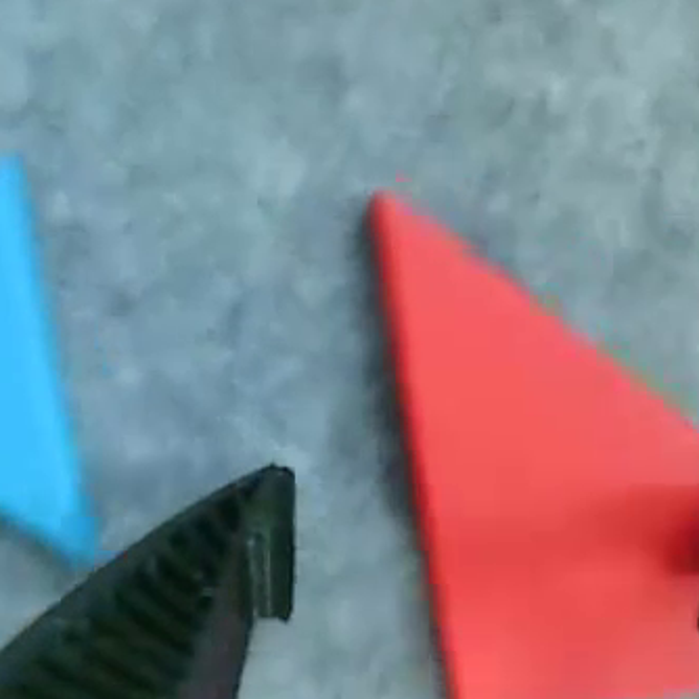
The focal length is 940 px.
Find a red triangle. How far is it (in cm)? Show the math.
Position in the image: (572, 499)
Edge pixels: (451, 693), (669, 407)
Size in the image = sqrt((669 - 451)**2 + (693 - 407)**2) = 360 px
True size ~ 4.4 cm
Distance = focal length * true size / size in the image = 940 * 4.4 / 360 = 11.5 cm
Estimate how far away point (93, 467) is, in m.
0.12
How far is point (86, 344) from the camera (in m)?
0.12
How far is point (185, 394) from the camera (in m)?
0.12
